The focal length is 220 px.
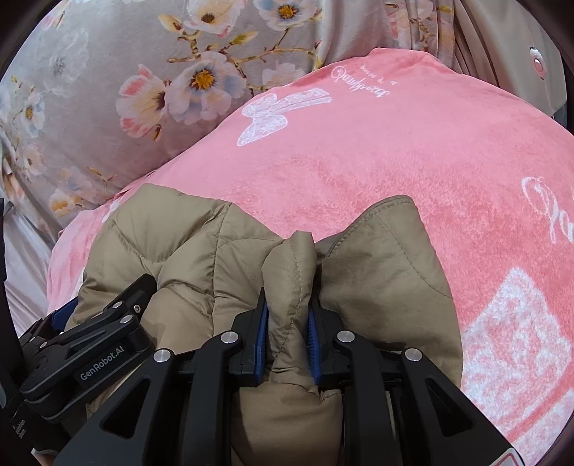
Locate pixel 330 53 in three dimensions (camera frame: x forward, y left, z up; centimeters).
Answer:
(45.5, -12.1, 53.0)

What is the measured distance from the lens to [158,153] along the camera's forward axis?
57.3 cm

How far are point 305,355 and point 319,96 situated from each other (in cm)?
52.5

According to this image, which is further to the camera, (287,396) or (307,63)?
(307,63)

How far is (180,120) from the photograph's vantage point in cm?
51.2

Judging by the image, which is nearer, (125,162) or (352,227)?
(352,227)

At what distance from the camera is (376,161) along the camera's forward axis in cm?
20.5

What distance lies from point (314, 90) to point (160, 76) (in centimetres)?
40.8

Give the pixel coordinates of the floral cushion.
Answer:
[144,72]

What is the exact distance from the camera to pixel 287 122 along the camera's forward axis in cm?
36.9

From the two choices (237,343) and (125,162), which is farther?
(125,162)

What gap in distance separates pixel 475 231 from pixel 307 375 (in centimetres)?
14.2

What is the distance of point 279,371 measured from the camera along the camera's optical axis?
0.081 metres

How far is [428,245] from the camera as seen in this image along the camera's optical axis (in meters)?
0.085

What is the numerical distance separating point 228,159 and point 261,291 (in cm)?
32.0

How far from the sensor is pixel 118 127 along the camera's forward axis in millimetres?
433

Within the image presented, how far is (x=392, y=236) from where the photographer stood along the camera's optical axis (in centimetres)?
9.0

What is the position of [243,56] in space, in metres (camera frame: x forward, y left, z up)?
(0.443, 0.121, 0.504)
